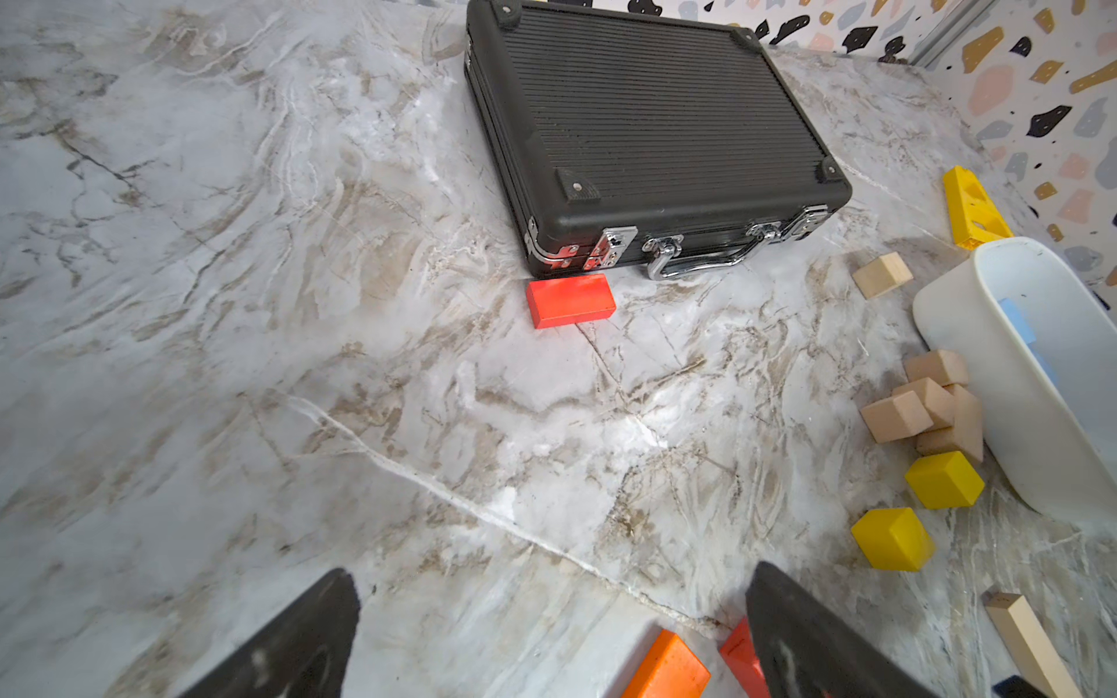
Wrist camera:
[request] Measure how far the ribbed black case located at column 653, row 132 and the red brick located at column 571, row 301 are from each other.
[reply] 13.8 centimetres
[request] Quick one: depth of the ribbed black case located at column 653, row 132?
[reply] 29.6 centimetres
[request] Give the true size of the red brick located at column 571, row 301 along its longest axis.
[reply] 6.4 centimetres
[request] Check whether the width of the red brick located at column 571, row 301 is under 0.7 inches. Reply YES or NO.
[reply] NO
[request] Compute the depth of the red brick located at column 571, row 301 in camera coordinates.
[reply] 28.0 centimetres
